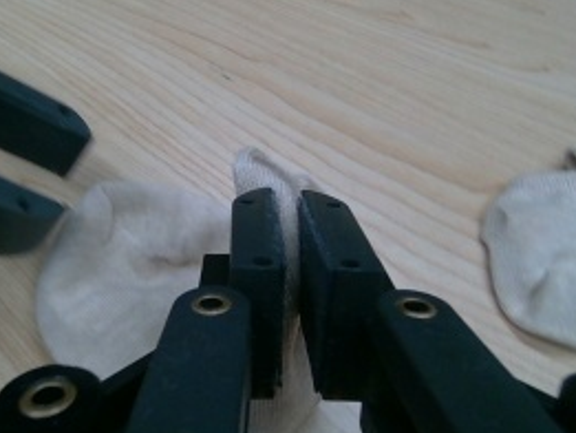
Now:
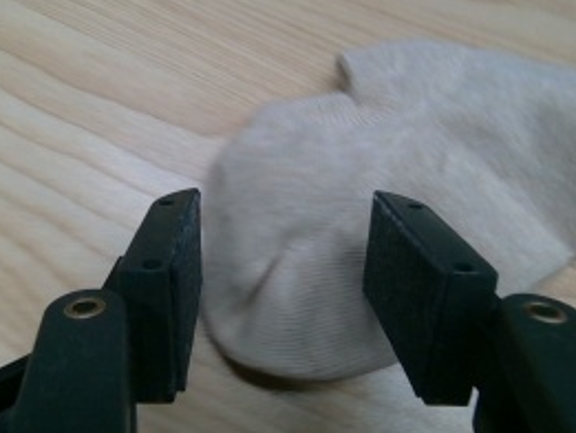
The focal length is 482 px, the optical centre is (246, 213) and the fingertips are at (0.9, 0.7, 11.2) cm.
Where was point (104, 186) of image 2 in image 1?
[410, 214]
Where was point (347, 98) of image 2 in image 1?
out of view
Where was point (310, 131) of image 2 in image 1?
[562, 194]
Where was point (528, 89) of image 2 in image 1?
out of view
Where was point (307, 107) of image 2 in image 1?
[557, 178]
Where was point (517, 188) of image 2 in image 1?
out of view
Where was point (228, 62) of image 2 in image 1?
[480, 147]
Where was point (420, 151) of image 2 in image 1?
out of view
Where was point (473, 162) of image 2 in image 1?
out of view
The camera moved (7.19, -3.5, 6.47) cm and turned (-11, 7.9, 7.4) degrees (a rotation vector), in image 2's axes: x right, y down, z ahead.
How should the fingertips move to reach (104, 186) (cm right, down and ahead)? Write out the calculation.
In image 1: (410, 214)
Lens distortion: small
Without the rotation = (410, 214) rotated by (11, -7.9, -7.4) degrees = (334, 105)
Parallax in x = 334 − 104 = 230 px
Pixels from centre = 334 − 246 = 88 px
Depth = (focal length × move right − pixels from centre × move ahead) / parallax = (482 × 7.19 − 88 × 6.47) / 230 = (3465.58 − 569.36) / 230 = 2896.22 / 230 = 12.6 cm
Right of the camera = (x − centre x) × depth / focal length = (104 − 246) × 12.6 / 482 = -3.7 cm
Down from the camera = (y − centre y) × depth / focal length = (186 − 213) × 12.6 / 482 = -0.7 cm
Offset = (right, down, depth) − fingertips = (-3.7, -0.7, 12.6) − (0.9, 0.7, 11.2) = (-4.6, -1.4, 1.4) cm
If I closed now, would that point be between the fingertips? no
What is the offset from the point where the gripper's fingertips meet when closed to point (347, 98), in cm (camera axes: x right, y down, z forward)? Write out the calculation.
In image 1: out of view, so can't triangulate
Depth by eye ≈ 12.6 cm
Right of the camera = (x − centre x) × depth / focal length = (347 − 246) × 12.6 / 482 = 2.6 cm
Down from the camera = (y − centre y) × depth / focal length = (98 − 213) × 12.6 / 482 = -3.0 cm
Offset = (right, down, depth) − fingertips = (2.6, -3.0, 12.6) − (0.9, 0.7, 11.2) = (1.7, -3.7, 1.4) cm
If I closed now, would that point be between the fingertips? no
